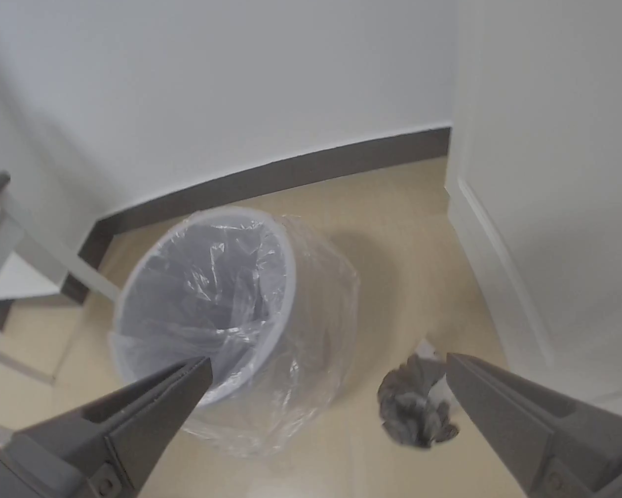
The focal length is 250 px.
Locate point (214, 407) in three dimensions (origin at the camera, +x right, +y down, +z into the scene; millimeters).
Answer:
(-81, 131, 187)

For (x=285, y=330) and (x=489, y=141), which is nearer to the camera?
(x=285, y=330)

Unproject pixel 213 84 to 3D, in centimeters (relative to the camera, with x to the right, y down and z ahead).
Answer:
(-21.1, -34.3, 46.2)

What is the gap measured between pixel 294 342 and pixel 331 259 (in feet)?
0.395

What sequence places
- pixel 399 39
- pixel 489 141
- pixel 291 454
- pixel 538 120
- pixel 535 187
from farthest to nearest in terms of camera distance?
pixel 399 39
pixel 291 454
pixel 489 141
pixel 535 187
pixel 538 120

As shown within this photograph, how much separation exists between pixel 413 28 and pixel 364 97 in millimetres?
176

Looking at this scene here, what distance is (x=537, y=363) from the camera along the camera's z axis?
0.217 m

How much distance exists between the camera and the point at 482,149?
0.266m

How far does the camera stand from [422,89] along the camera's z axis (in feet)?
1.537

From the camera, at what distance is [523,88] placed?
0.514 feet

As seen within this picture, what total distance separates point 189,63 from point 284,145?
0.283 meters

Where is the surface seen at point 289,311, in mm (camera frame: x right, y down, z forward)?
(-18, 52, 209)

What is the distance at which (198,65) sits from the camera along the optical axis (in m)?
0.425

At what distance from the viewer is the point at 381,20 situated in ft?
1.185

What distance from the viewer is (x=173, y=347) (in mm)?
276

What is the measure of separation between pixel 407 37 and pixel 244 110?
1.235 ft

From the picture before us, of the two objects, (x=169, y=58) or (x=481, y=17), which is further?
(x=169, y=58)

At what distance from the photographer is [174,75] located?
0.436 m

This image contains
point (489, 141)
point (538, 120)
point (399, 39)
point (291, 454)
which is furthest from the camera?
point (399, 39)

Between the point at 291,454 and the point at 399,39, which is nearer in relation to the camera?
the point at 291,454

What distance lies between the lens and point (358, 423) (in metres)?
0.337

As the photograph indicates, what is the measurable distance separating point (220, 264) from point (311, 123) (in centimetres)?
39.1

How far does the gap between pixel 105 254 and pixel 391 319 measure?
952 mm
